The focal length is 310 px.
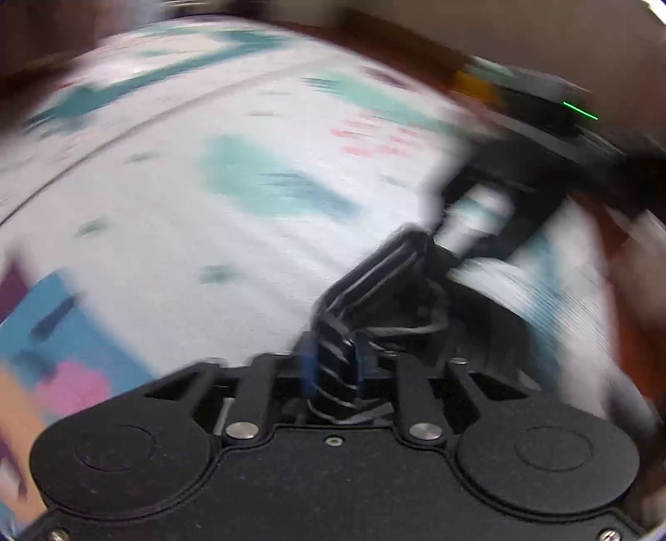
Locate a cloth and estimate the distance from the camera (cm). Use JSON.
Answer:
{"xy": [561, 300], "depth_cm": 36.8}

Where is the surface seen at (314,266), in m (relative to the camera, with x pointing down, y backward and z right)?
(-0.005, -0.284, -0.020)

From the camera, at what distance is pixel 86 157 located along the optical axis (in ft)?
0.91

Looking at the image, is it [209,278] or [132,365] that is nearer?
[132,365]

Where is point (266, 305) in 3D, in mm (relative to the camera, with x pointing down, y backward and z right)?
(27, -247, -57)

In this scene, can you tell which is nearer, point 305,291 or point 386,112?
point 305,291

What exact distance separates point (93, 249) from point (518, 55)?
1.59 m

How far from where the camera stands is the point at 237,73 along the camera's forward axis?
0.49 metres

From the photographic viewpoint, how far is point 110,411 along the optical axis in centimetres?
5.4

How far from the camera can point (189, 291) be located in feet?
0.76

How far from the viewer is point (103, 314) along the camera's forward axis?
0.20 m

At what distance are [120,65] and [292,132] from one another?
48.0 cm

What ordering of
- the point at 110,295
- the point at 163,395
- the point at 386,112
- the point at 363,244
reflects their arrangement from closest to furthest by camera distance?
the point at 163,395 → the point at 110,295 → the point at 363,244 → the point at 386,112

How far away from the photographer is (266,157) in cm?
35.7

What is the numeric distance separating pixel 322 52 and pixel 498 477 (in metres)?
0.94

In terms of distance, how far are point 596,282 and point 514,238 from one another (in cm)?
46.8

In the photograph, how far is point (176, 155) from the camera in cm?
31.8

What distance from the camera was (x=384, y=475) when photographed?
0.156ft
